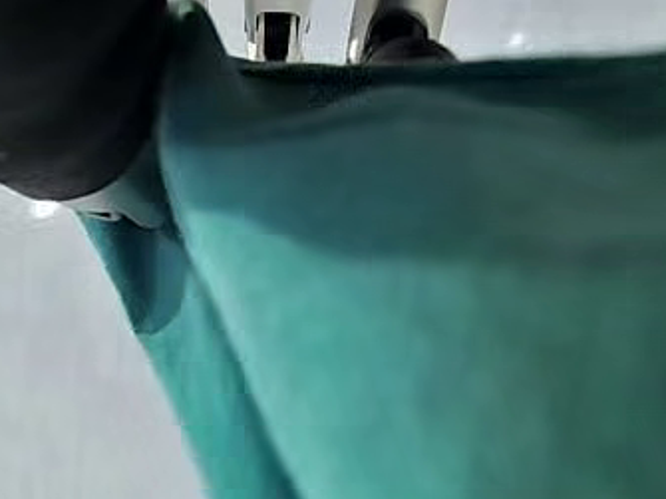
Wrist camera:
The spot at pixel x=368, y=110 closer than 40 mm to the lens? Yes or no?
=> No
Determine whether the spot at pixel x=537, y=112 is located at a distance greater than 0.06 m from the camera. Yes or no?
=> Yes
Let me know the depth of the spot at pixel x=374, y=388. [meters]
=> Approximately 0.081 m.
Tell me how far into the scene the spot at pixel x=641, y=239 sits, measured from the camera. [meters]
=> Roughly 0.086 m.
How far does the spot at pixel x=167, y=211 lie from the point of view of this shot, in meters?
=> Its depth is about 0.097 m.
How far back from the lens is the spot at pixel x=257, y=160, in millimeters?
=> It's roughly 87 mm from the lens.
